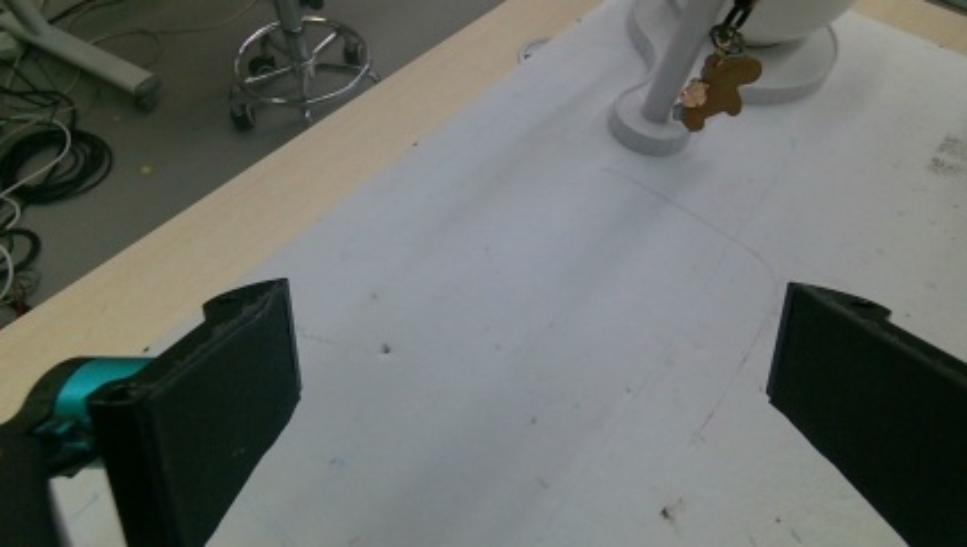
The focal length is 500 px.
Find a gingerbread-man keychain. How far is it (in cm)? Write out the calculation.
Position in the image: (710, 96)
Edges: (708, 58), (753, 80)
Apparent size = √((753 − 708)² + (80 − 58)²) = 50 px
True size ≈ 3.2 cm
Distance = focal length × true size / apparent size = 500 × 3.2 / 50 = 32.0 cm
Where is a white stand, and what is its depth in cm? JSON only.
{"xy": [30, 35], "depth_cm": 126.1}
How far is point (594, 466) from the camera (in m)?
0.233
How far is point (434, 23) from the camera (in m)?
1.486
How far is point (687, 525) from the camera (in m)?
0.222
